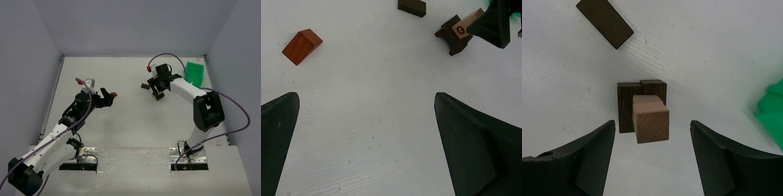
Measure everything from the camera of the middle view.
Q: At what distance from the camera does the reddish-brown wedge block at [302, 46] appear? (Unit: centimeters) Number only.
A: 33.0
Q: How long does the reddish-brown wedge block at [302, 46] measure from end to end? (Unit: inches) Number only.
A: 2.2
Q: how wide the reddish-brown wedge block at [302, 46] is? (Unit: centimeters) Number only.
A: 3.3
